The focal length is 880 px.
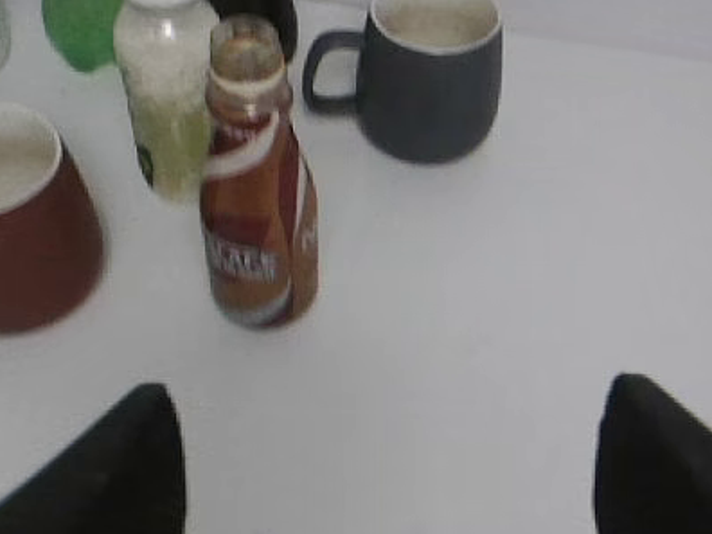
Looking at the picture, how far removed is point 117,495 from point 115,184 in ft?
1.448

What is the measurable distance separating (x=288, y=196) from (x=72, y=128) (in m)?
0.215

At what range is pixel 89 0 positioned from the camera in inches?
21.33

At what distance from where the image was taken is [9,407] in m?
0.422

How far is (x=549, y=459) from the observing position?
412 mm

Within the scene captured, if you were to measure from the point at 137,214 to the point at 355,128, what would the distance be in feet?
0.474

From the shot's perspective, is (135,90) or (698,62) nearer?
(135,90)

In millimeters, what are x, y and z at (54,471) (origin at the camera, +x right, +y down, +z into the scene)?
(-32, 22, 96)

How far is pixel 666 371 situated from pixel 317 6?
36.1 centimetres

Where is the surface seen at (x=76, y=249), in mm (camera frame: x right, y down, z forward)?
(-135, -9, 436)

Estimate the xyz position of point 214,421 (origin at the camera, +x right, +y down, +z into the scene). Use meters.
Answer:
(-0.066, 0.073, 0.419)

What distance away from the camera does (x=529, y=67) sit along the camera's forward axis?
602 millimetres

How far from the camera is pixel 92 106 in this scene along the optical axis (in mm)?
562

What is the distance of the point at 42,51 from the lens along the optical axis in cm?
59.8

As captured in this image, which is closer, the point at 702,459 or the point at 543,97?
the point at 702,459

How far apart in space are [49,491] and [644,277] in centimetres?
43.8

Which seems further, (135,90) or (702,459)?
(135,90)

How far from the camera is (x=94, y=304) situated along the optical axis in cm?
46.2

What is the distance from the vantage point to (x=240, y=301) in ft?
1.432

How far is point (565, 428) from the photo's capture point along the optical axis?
1.386 feet

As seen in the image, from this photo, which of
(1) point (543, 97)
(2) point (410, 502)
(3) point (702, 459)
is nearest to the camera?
(3) point (702, 459)

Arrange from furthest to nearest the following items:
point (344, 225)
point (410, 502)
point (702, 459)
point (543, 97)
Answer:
point (543, 97) → point (344, 225) → point (410, 502) → point (702, 459)

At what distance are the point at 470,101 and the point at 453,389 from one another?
0.557 ft
